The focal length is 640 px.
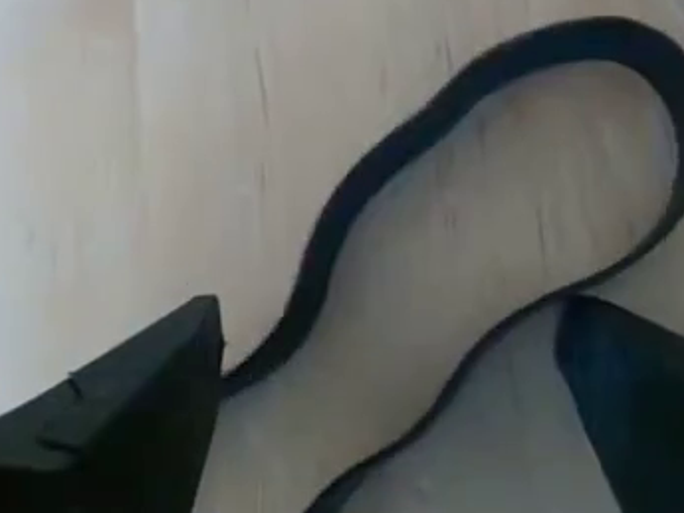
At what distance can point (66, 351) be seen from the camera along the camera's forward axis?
134mm

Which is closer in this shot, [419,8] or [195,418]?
[195,418]

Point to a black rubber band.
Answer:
[506,250]

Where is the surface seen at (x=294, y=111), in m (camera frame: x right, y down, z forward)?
(-0.010, -0.029, 0.128)

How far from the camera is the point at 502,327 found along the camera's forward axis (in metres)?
0.111

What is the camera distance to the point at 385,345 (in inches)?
4.58

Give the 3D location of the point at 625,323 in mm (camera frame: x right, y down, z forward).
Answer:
(41, 10, 94)

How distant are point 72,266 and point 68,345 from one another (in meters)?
0.016

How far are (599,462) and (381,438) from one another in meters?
0.036

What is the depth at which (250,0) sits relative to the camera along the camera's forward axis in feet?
0.441

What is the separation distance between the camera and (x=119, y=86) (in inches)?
5.51

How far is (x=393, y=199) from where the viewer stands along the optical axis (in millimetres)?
120

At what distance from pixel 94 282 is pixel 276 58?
6.0cm

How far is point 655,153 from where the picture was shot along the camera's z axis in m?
0.109

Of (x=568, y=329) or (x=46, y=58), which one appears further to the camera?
(x=46, y=58)

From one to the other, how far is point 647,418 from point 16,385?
119 millimetres

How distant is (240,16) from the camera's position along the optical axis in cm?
13.4
